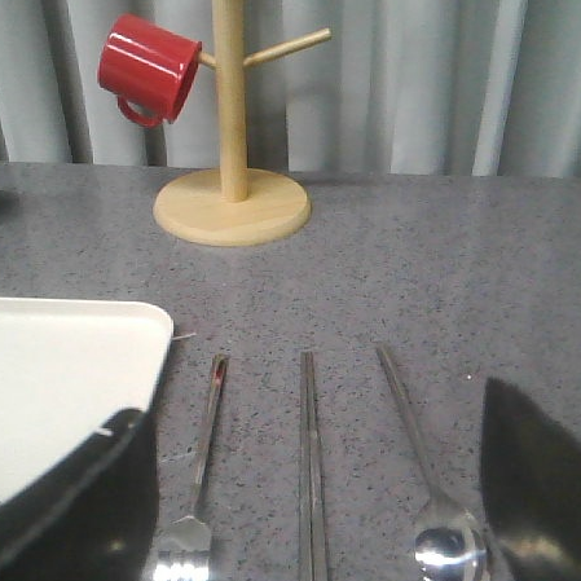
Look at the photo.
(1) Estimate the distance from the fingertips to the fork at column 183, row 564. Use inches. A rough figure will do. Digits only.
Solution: 9
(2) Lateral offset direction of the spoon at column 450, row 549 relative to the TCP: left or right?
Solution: right
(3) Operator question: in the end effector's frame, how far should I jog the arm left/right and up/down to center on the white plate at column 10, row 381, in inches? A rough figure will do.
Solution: left 8 and down 5
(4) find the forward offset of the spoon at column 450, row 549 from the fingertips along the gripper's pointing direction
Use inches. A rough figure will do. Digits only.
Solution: 6
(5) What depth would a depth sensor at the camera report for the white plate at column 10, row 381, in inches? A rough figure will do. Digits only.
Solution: 16
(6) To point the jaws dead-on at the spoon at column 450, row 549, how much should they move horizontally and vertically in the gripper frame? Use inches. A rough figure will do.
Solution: right 3 and down 7
